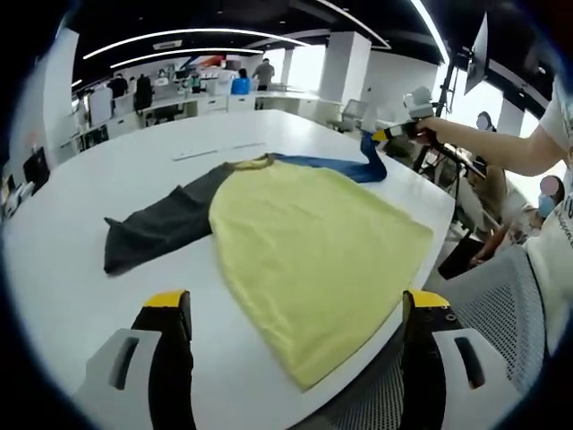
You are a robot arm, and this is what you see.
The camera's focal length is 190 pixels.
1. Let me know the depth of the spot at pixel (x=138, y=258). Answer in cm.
approx. 19.3 centimeters
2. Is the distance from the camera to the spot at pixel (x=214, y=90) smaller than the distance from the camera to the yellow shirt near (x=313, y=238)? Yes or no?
no
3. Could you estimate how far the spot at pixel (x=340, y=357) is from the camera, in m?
approx. 0.149 meters
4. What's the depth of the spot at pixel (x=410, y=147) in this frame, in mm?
approx. 2194 millimeters
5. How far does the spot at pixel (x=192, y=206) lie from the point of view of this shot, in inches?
approx. 11.4 inches
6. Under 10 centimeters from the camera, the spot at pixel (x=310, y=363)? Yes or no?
no
